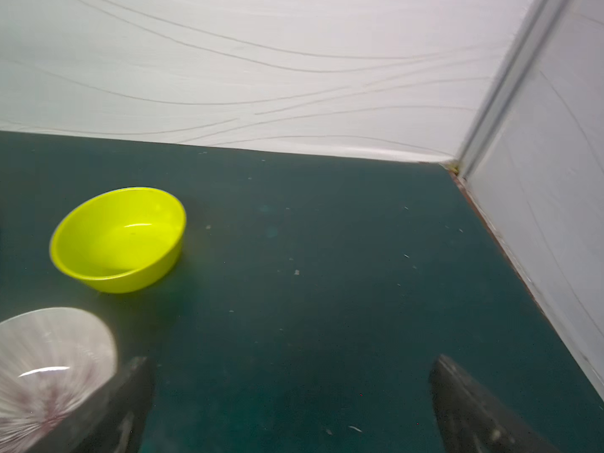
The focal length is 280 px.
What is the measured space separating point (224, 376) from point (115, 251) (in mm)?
173

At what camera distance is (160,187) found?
15.57 inches

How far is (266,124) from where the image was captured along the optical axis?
0.483 metres

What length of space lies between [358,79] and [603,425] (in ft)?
1.492

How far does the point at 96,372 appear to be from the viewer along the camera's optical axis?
220 mm

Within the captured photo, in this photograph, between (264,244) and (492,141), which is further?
(492,141)

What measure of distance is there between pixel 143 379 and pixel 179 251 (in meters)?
0.220

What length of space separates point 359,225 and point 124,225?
0.299m

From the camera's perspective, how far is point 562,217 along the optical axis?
396 mm

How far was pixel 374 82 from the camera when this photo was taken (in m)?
0.450

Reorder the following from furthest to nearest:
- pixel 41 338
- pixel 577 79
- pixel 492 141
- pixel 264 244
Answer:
pixel 492 141 → pixel 577 79 → pixel 264 244 → pixel 41 338

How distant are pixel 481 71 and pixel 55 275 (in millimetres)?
623

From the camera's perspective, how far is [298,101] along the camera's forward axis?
1.516 ft

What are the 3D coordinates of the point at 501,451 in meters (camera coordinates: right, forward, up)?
(0.046, 0.071, -0.048)

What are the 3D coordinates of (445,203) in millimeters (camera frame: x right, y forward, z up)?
(229, 468, 36)

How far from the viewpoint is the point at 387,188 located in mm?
474

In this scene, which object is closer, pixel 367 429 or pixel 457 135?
pixel 367 429

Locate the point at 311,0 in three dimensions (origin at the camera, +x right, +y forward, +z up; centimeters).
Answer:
(1.2, 37.6, 28.9)

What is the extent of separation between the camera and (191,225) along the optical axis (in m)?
0.357

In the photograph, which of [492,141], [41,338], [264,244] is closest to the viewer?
[41,338]

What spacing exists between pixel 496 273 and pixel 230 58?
1.517ft

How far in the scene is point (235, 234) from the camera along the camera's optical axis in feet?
1.176

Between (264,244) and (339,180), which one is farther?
(339,180)
